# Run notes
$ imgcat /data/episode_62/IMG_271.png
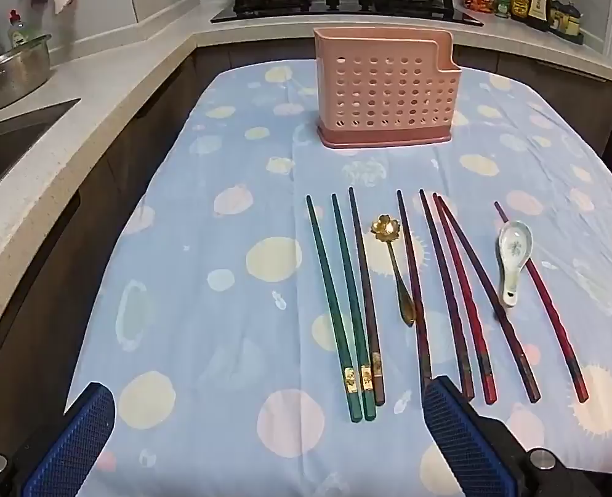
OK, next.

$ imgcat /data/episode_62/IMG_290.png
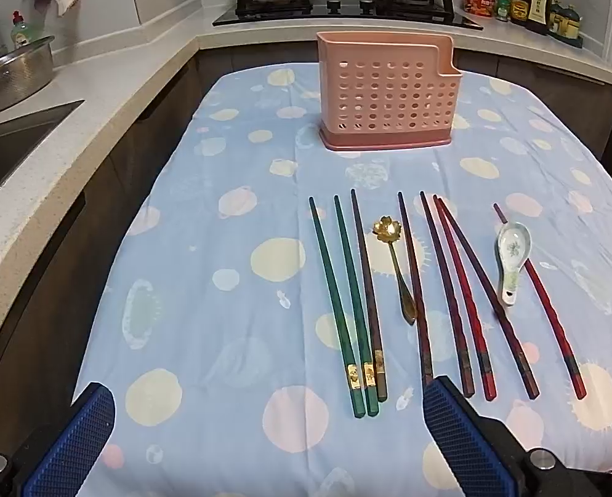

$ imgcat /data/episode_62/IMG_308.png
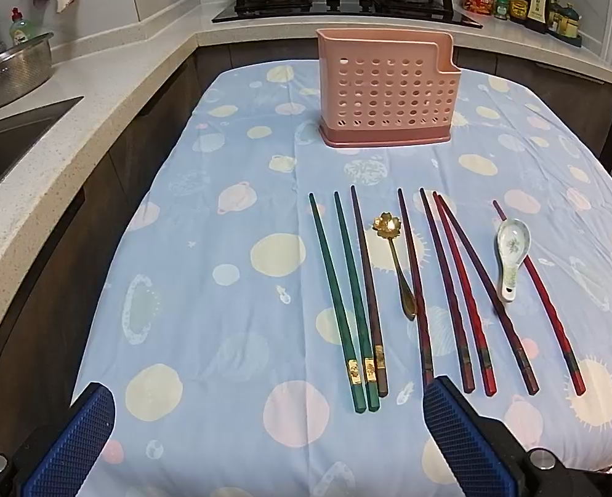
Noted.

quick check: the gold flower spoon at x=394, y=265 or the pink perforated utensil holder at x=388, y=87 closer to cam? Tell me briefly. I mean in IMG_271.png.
The gold flower spoon sits closer.
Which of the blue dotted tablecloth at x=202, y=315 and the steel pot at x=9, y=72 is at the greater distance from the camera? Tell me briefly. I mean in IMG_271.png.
The steel pot, I'd say.
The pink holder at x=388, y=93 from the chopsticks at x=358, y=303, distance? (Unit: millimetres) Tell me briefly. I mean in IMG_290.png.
I'd say 272 mm.
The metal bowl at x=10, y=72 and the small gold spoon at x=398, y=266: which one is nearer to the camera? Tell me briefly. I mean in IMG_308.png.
It looks like the small gold spoon is nearer.
